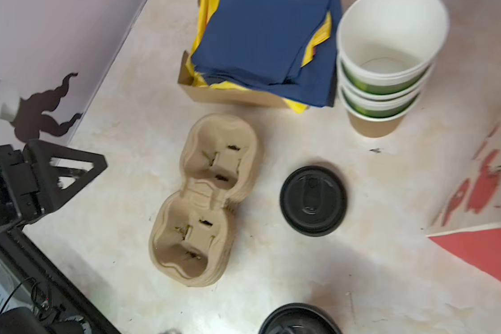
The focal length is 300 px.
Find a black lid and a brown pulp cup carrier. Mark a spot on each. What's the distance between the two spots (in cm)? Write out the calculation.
Black lid: pixel (312, 190), depth ≈ 39.8 cm
Brown pulp cup carrier: pixel (193, 235), depth ≈ 43.2 cm
Offset in the image plane ≈ 17.4 cm
Depth offset = 43.2 − 39.8 = 3.4 cm
Straight-line distance = √(offset in the image plane² + depth offset²) = √(17.4² + 3.4²) = 17.7 cm
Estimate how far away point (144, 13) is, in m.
0.630
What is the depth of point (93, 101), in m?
0.622
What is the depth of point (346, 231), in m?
0.396
